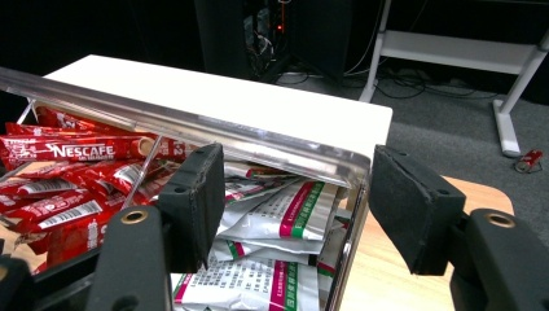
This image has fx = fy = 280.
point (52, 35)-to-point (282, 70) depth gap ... 1.08 m
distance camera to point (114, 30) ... 1.18 m
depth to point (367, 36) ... 1.82 m
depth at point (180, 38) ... 1.43 m
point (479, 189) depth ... 0.44 m
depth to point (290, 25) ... 1.92 m
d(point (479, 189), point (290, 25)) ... 1.78 m
